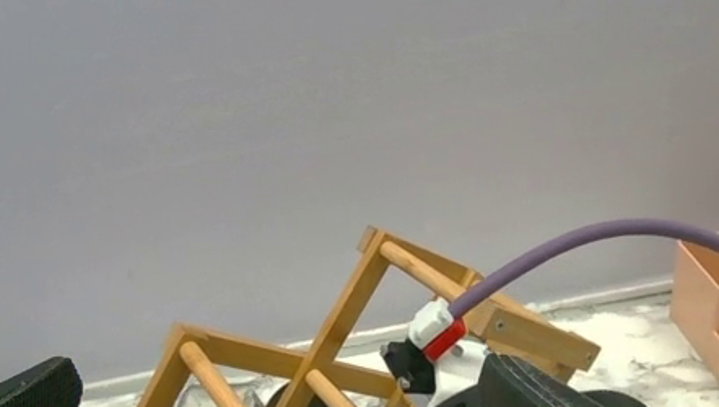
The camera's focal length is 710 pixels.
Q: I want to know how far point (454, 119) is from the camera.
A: approx. 66.6cm
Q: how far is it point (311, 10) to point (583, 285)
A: approx. 41.5cm
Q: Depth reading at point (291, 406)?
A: approx. 48.8cm
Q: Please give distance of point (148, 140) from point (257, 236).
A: approx. 14.2cm
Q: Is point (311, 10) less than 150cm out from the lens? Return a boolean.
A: true
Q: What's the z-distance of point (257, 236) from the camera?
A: approx. 70.2cm
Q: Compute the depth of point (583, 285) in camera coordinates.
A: approx. 77.7cm
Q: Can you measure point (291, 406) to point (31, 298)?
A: approx. 37.3cm
